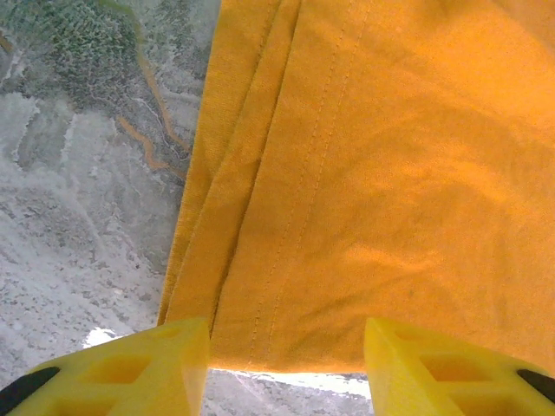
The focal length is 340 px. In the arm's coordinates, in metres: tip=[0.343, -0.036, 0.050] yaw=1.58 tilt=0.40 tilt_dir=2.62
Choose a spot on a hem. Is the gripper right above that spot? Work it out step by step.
Hem: at (286, 260)
Where the gripper would land: (271, 301)
Offset right in the image ≈ 0.006 m
Offset up in the image ≈ 0.014 m
Image right, in the arm's axes = (cos(yaw), sin(yaw)) = (cos(1.58), sin(1.58)) = (-0.009, 1.000)
Image up, in the arm's axes = (-sin(yaw), cos(yaw)) = (-1.000, -0.009)
Move = offset right · image right + offset up · image up = 0.006 · (-0.009, 1.000) + 0.014 · (-1.000, -0.009) = (-0.014, 0.006) m
Target = tip + move = (0.343, -0.036) + (-0.014, 0.006) = (0.329, -0.030) m
Distance to move = √((-0.014)² + 0.006²) = 0.015 m
Lined up (within 0.02 m)? 0.015 < 0.02, so yes
